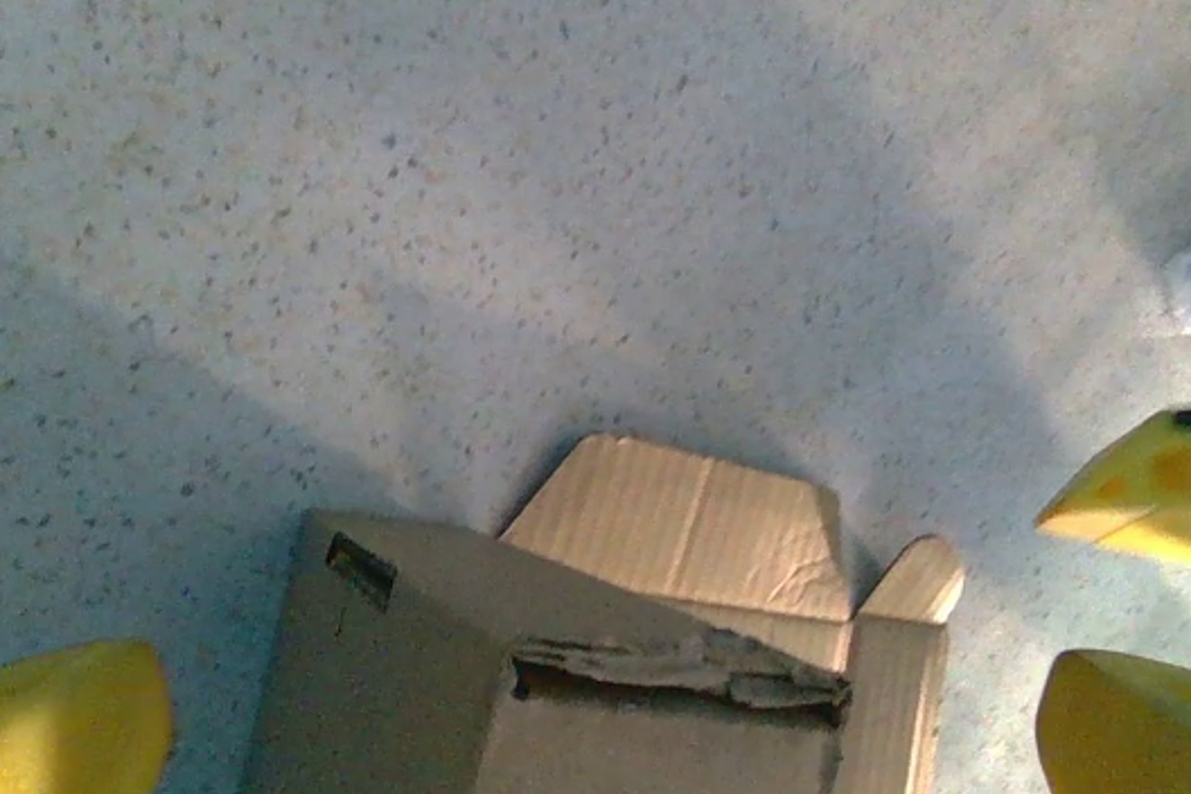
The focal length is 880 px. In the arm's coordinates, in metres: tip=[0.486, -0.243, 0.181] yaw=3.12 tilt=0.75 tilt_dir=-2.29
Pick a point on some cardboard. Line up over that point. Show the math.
Cardboard: pixel (492, 731)
Going straight down, the gripper lands at: (565, 677)
Gap right in the image ≈ -0.008 m
Gap up in the image ≈ -0.005 m
Image right, in the arm's axes = (cos(yaw), sin(yaw)) = (cos(3.12), sin(3.12)) = (-1.000, 0.022)
Image up, in the arm's axes = (-sin(yaw), cos(yaw)) = (-0.022, -1.000)
Move = gap right × image right + gap up × image up = -0.008 × (-1.000, 0.022) + (-0.005) × (-0.022, -1.000) = (0.008, 0.005) m
New position = tip + move = (0.486, -0.243) + (0.008, 0.005) = (0.494, -0.238) m
Distance to move = √(0.008² + 0.005²) = 0.009 m
Lined up before the move (within 0.02 m)? 0.009 < 0.02, so yes
